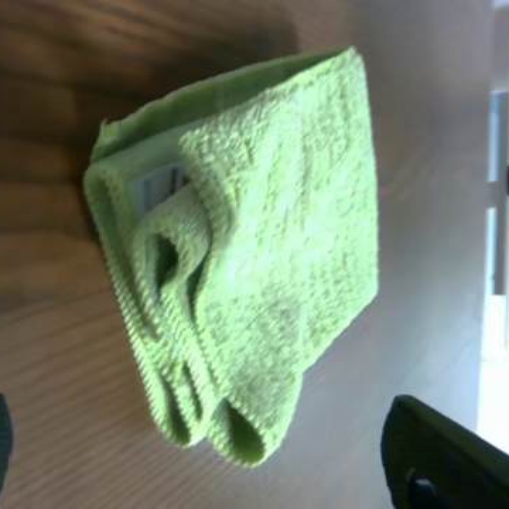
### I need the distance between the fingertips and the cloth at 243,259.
74 mm

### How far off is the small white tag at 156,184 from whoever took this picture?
135 mm

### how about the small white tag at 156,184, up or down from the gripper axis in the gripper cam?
up

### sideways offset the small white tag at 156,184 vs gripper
10 mm to the left

